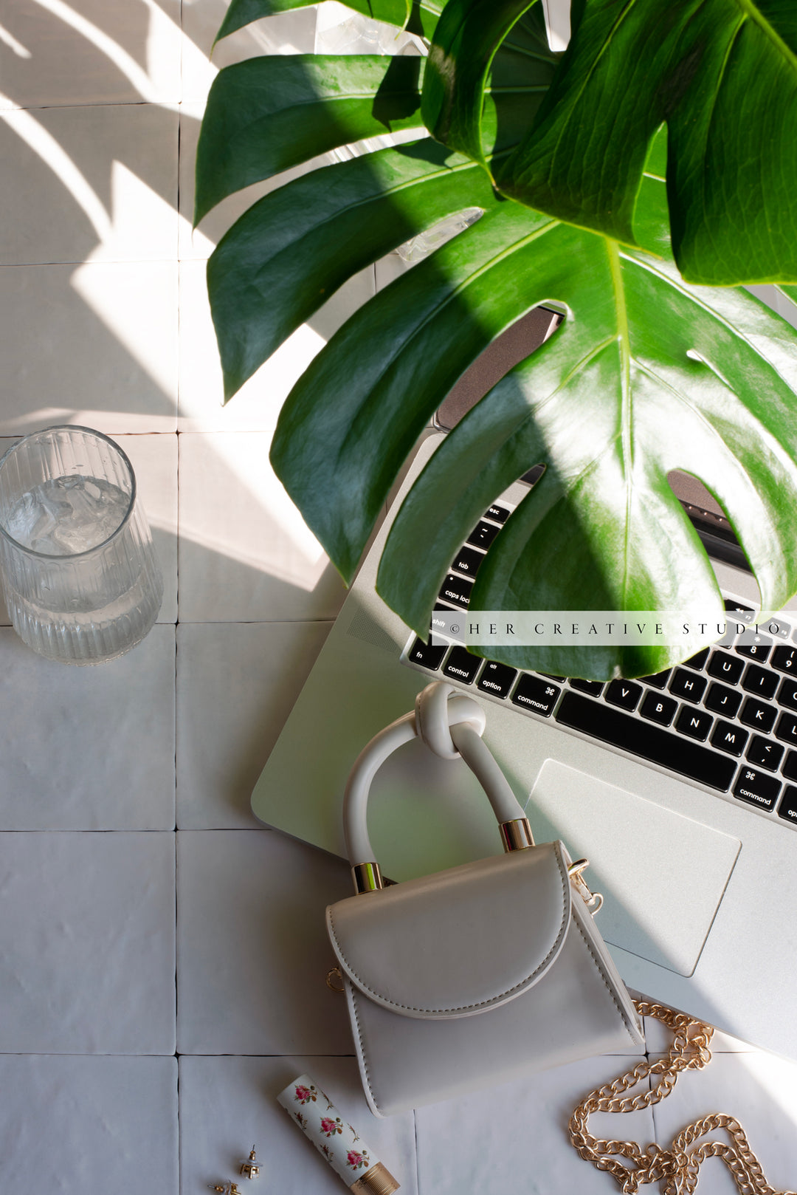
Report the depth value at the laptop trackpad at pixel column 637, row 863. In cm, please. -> 61.4 cm.
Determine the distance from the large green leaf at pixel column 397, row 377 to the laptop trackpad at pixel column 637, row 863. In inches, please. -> 11.7 in.
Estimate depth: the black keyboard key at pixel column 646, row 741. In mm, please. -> 633 mm.
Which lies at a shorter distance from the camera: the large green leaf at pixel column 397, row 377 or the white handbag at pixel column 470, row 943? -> The large green leaf.
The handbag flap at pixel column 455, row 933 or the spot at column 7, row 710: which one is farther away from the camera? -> The spot at column 7, row 710.
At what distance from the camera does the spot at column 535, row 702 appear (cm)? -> 63.7 cm.
